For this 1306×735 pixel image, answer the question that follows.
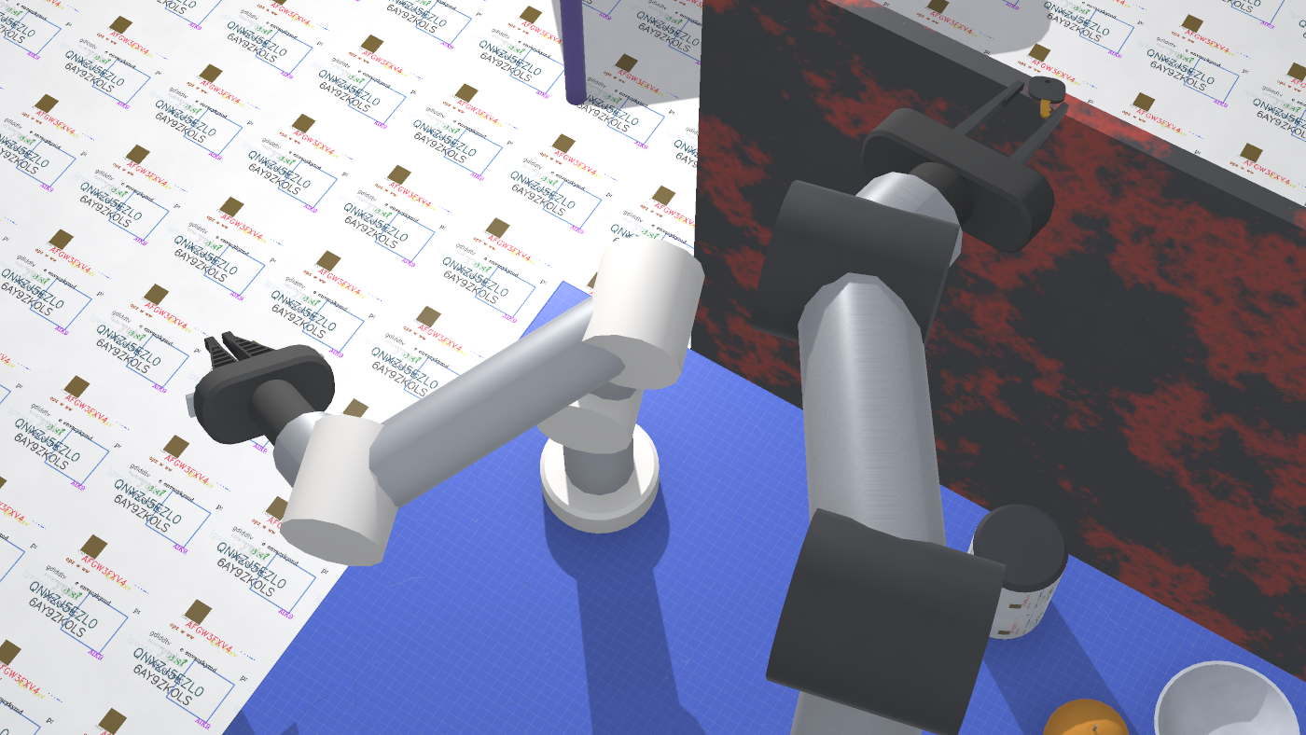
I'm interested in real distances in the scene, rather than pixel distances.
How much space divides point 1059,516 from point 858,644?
3.758 feet

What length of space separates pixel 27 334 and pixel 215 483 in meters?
0.331

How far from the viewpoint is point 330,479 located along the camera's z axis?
1.366m

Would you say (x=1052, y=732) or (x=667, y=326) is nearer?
(x=667, y=326)

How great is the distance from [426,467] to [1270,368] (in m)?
0.787

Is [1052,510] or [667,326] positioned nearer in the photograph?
[667,326]

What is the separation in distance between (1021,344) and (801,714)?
2.700 ft

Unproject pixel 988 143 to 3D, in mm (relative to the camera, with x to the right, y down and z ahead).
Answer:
(289, -193, 1707)

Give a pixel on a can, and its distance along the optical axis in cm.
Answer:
(1025, 561), 152.5 cm

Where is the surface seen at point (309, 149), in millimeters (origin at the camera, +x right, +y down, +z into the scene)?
(-456, -289, 2631)

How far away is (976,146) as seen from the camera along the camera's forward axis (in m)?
1.345

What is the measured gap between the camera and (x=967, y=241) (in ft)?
6.043

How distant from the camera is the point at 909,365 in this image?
3.912ft

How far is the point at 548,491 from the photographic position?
5.376ft

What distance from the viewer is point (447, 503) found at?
65.72 inches

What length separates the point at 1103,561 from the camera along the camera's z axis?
86.11 inches

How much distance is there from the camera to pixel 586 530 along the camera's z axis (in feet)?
5.410

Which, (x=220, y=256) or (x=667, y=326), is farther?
(x=220, y=256)
